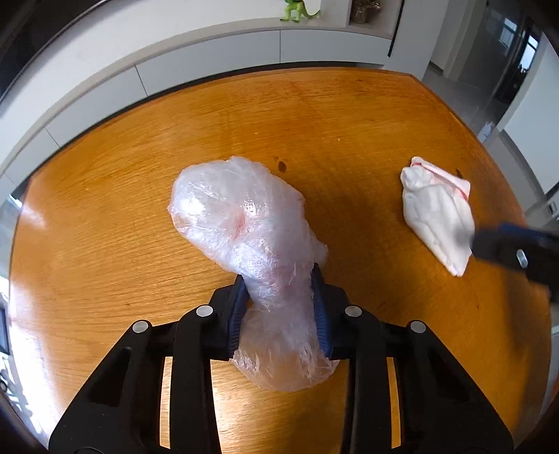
Prompt: Where in the image do you see the orange wooden tabletop, and how far from the camera (in cm)? Return JSON.
Response: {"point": [104, 209], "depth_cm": 13.6}

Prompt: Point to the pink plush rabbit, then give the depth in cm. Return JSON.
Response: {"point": null, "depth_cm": null}

